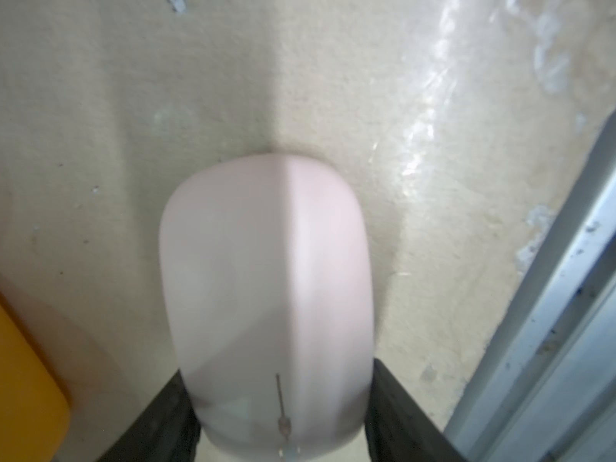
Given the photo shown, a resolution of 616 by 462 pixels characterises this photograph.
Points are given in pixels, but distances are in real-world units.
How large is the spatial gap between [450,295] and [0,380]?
18.4 cm

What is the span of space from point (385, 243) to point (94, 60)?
95 mm

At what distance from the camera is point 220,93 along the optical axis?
0.215 feet

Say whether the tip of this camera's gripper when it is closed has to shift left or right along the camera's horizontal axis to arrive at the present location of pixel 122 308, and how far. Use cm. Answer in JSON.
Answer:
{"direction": "left", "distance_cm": 6.8}

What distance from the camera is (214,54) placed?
2.43 inches

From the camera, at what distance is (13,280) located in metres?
0.098

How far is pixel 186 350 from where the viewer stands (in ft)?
0.227

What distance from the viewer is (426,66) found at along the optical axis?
6.3 centimetres

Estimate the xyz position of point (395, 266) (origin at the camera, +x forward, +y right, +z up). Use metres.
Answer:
(0.087, 0.028, -0.011)

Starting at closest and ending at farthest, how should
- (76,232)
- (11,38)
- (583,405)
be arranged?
(11,38) < (76,232) < (583,405)

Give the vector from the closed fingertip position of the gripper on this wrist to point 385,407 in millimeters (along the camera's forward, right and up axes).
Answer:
(-16, 30, -1)

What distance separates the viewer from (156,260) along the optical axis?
0.089m

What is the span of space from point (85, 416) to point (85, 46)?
181mm

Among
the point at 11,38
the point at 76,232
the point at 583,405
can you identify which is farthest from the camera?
the point at 583,405

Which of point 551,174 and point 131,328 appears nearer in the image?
point 551,174

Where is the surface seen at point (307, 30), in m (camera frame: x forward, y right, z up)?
(0.059, 0.000, 0.044)

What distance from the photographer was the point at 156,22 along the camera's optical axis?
59mm

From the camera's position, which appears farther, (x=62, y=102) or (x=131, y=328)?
(x=131, y=328)

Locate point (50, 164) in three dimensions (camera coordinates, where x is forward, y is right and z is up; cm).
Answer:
(7.6, -8.3, 2.0)

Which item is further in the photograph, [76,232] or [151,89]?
[76,232]

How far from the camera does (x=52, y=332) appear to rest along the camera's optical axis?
0.361ft

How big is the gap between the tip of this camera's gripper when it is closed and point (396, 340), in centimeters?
4.2

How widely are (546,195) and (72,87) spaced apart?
0.133 meters

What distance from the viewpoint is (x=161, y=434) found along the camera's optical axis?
0.209 feet

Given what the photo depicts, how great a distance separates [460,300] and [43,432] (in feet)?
0.643

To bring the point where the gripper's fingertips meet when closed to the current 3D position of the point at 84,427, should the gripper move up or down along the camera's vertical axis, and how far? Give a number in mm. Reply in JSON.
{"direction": "down", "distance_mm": 63}

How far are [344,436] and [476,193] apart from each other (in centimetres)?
7.6
